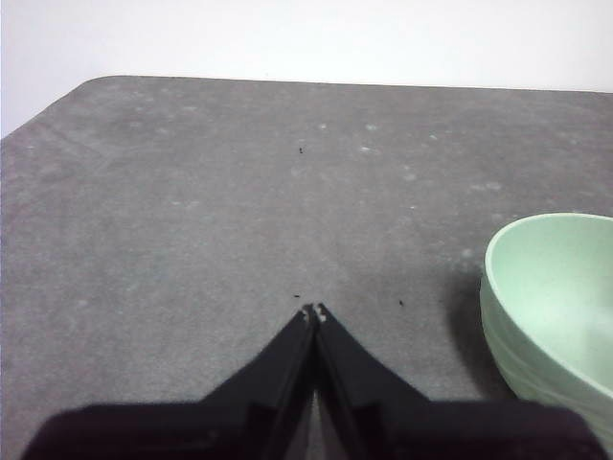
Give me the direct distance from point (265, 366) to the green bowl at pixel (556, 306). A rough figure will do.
0.25 m

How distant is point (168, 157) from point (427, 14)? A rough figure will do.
0.49 m

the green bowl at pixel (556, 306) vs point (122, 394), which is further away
the green bowl at pixel (556, 306)

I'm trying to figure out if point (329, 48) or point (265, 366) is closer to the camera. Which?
point (265, 366)

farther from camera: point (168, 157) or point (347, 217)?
point (168, 157)

